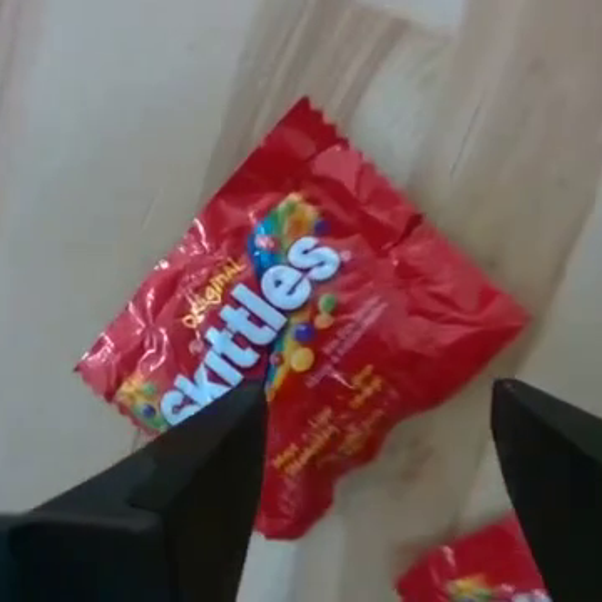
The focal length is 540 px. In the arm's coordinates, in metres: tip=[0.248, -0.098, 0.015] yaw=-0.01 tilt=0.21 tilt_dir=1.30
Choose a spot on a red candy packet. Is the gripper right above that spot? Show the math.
Red candy packet: at (311, 290)
Where the gripper would land: (374, 382)
Gap right in the image ~ -0.014 m
Gap up in the image ~ 0.021 m
Image right, in the arm's axes = (cos(yaw), sin(yaw)) = (cos(-0.01), sin(-0.01)) = (1.000, -0.010)
Image up, in the arm's axes = (-sin(yaw), cos(yaw)) = (0.010, 1.000)
Move = gap right * image right + gap up * image up = -0.014 * (1.000, -0.010) + 0.021 * (0.010, 1.000) = (-0.014, 0.021) m
Target = tip + move = (0.248, -0.098) + (-0.014, 0.021) = (0.234, -0.077) m
Length of the move = sqrt((-0.014)**2 + 0.021**2) = 0.025 m
Lined up (within 0.02 m)? 0.025 >= 0.02, so no
